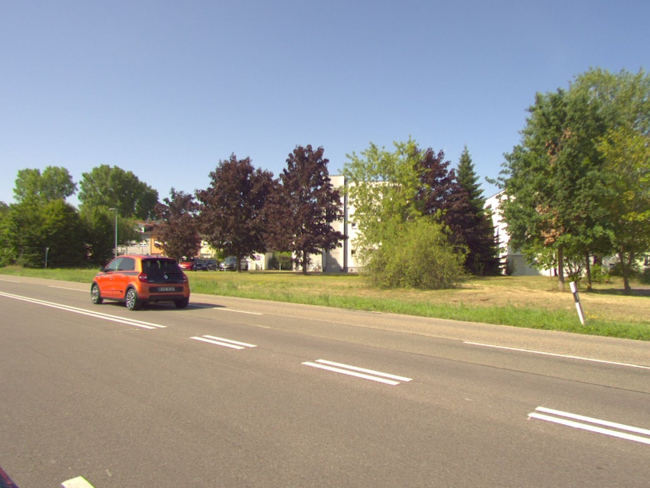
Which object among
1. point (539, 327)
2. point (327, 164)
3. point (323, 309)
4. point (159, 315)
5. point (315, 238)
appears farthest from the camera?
point (327, 164)

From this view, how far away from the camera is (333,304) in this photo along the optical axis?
14435 millimetres

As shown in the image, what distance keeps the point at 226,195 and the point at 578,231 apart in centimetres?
2974

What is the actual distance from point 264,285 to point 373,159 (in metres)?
11.0

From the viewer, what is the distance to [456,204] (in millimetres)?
34884

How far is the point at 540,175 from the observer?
17578 millimetres

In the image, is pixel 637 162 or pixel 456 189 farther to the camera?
pixel 456 189

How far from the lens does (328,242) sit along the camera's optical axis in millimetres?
33003

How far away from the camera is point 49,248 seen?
201 ft

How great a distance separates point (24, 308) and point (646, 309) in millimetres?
18279

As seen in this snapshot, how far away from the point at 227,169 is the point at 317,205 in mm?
10823

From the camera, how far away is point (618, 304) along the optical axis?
13699 mm

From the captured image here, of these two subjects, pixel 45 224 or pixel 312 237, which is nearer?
pixel 312 237

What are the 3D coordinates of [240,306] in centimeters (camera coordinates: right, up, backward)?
(-276, -198, -1444)

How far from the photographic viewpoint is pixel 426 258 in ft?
64.7

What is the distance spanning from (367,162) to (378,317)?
18.8m

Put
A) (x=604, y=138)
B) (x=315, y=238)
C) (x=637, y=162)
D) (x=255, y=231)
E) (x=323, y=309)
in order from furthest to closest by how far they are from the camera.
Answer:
(x=255, y=231) > (x=315, y=238) > (x=637, y=162) > (x=604, y=138) > (x=323, y=309)

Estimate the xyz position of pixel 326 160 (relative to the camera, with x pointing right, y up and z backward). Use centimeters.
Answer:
(16, 645, -3505)

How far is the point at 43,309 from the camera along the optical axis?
1253 cm

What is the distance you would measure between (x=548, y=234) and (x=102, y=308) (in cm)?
1621

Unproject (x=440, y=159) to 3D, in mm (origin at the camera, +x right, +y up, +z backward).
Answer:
(10064, 7165, -38204)

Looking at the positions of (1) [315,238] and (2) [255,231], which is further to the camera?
(2) [255,231]

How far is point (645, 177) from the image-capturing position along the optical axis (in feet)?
61.2
